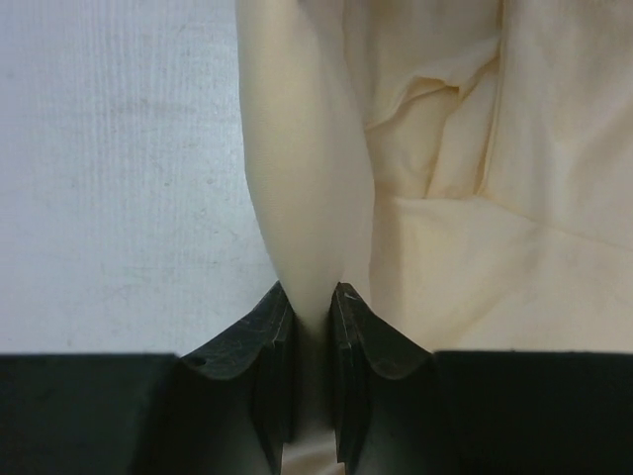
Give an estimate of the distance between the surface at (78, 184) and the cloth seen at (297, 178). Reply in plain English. The distance separating the surface at (78, 184) and the cloth seen at (297, 178) is roughly 0.177 m.
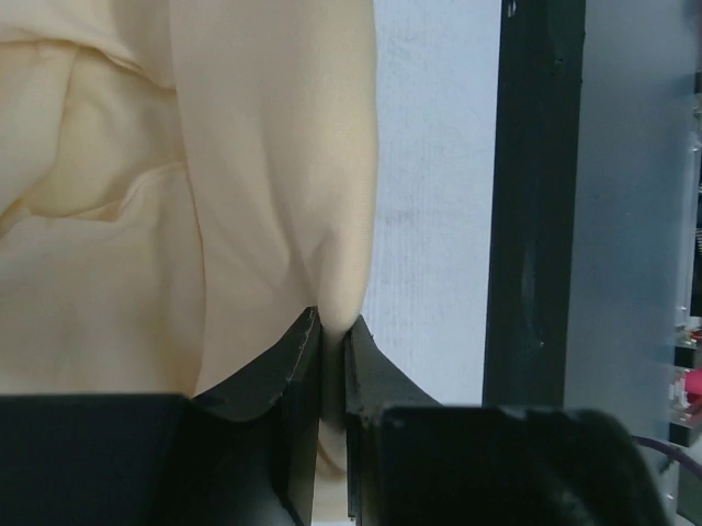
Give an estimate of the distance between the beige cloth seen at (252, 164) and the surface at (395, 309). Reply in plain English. The distance separating the beige cloth seen at (252, 164) and the surface at (395, 309) is roughly 0.146 m.
